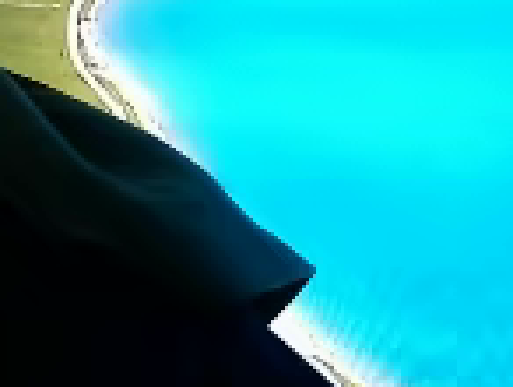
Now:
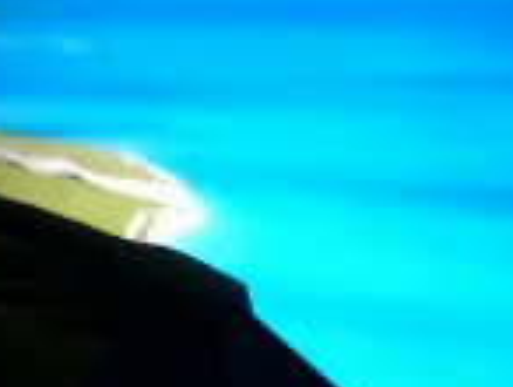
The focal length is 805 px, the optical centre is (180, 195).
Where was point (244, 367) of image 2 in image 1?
on the gripper
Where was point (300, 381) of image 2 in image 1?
on the gripper
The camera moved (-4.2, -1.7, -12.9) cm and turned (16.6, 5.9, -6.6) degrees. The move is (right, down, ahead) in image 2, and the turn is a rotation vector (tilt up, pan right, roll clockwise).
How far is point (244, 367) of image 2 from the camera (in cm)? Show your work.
In image 1: it moves with the camera, so can't triangulate
Depth by eye ≈ 12.6 cm
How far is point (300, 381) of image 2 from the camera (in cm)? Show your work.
In image 1: it moves with the camera, so can't triangulate
Depth by eye ≈ 12.2 cm
